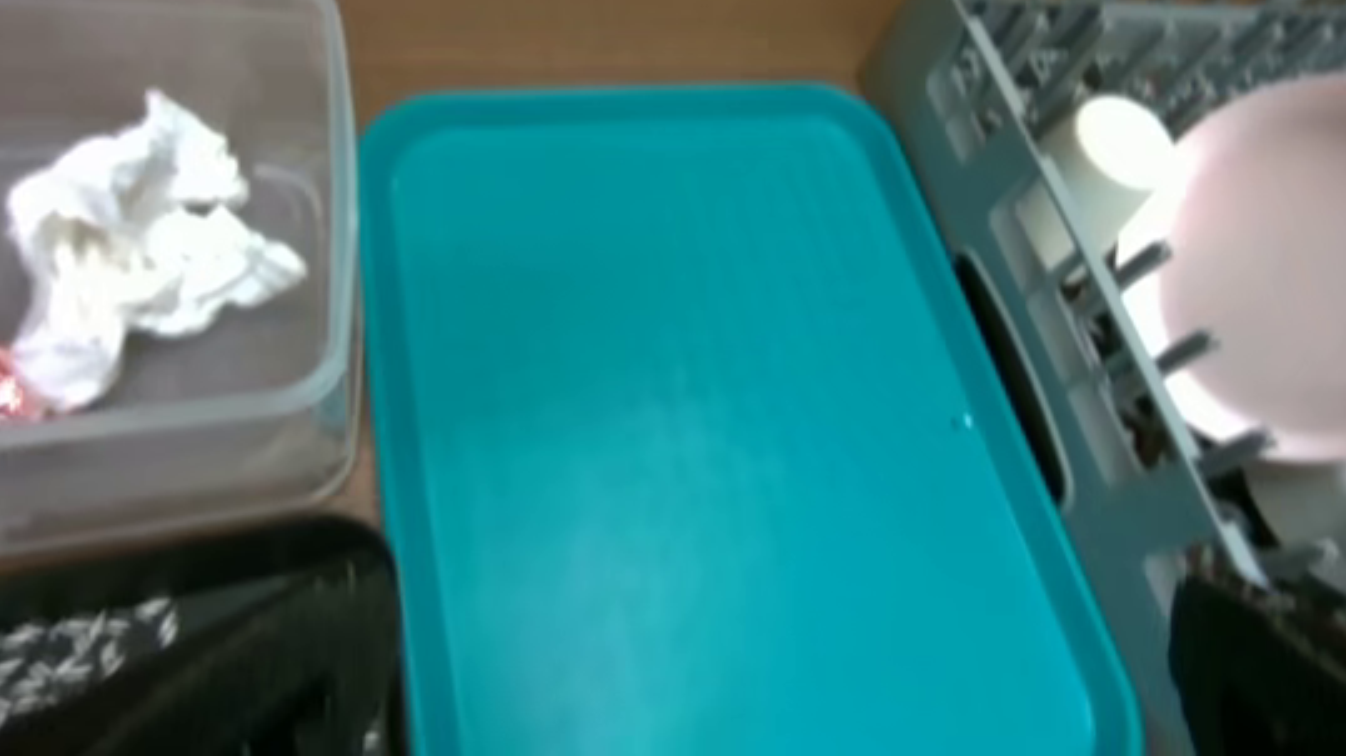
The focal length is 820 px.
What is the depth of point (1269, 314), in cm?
41.0
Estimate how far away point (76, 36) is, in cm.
31.4
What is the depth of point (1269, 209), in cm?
41.7
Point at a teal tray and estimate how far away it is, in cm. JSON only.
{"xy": [739, 559], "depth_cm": 36.6}
